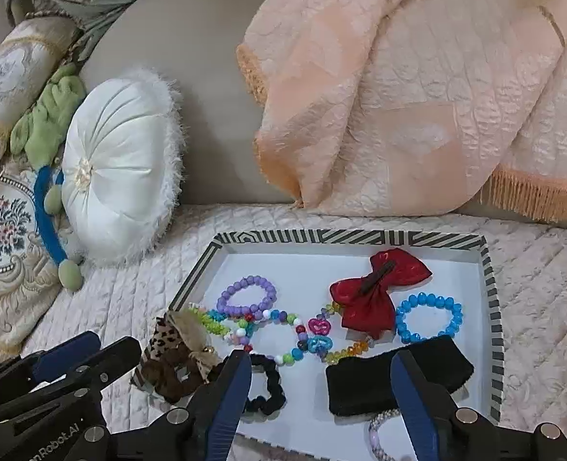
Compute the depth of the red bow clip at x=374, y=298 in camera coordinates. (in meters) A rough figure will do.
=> 0.26m
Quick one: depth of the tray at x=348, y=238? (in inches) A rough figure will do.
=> 13in
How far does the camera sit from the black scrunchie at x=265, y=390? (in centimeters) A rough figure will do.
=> 24cm
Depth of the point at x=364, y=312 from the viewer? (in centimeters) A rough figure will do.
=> 25cm
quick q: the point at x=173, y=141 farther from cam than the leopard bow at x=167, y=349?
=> Yes
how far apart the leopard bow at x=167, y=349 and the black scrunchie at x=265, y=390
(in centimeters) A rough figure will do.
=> 12cm
